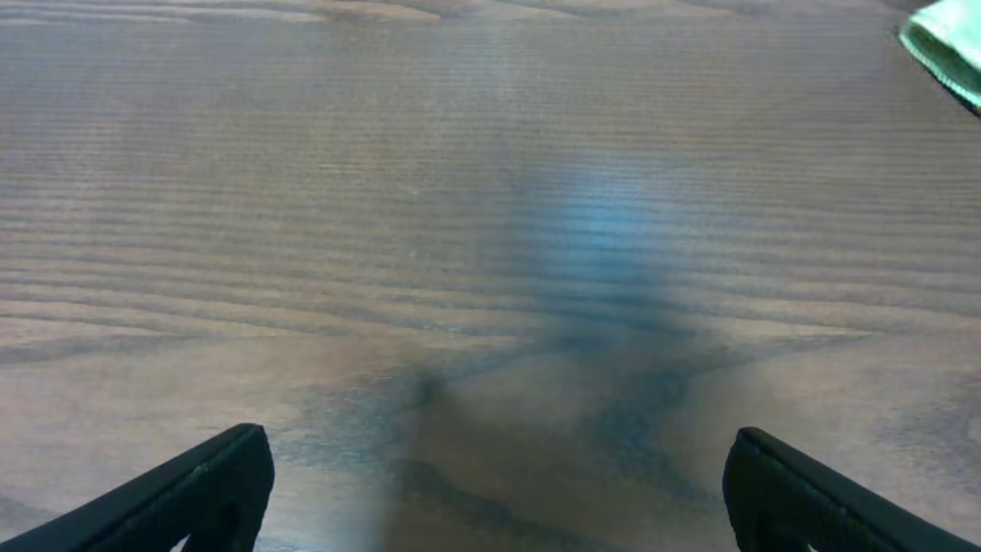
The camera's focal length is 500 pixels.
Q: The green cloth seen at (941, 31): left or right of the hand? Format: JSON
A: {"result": "right"}
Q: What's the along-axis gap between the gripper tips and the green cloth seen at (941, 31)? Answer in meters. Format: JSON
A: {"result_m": 0.200}
